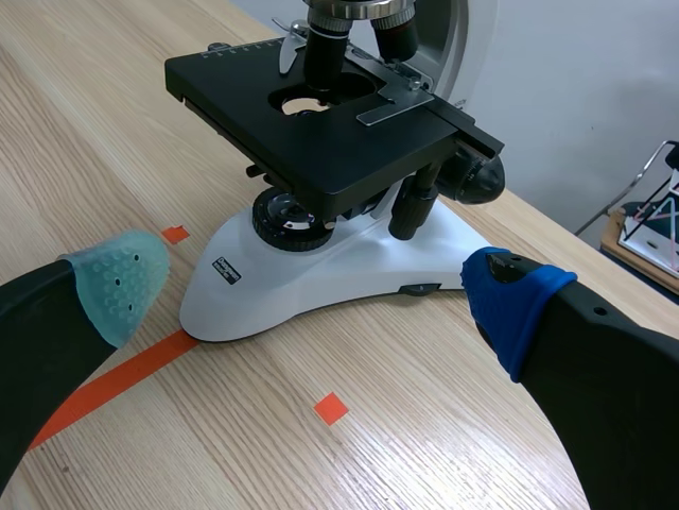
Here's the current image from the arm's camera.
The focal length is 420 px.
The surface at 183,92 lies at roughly 23.3 centimetres from the camera.
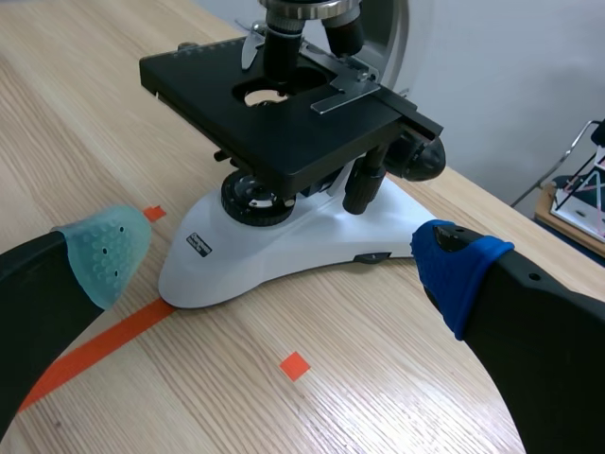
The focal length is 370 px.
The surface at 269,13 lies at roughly 22.2 centimetres from the camera.
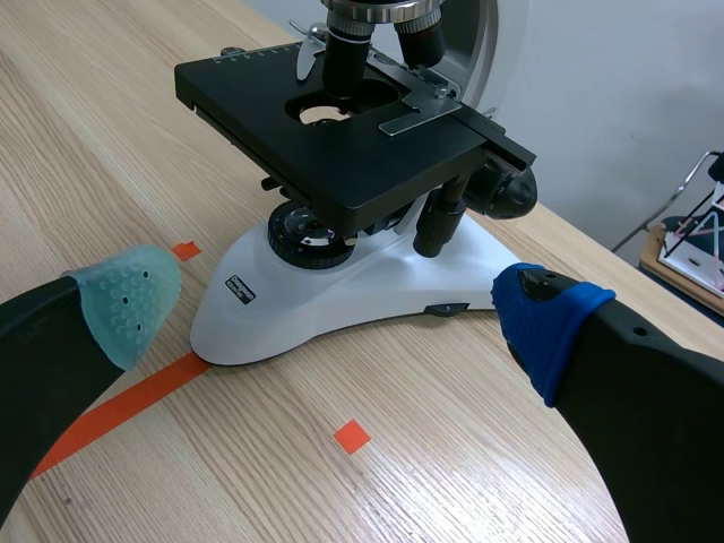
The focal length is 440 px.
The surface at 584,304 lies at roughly 8.8 centimetres from the camera.
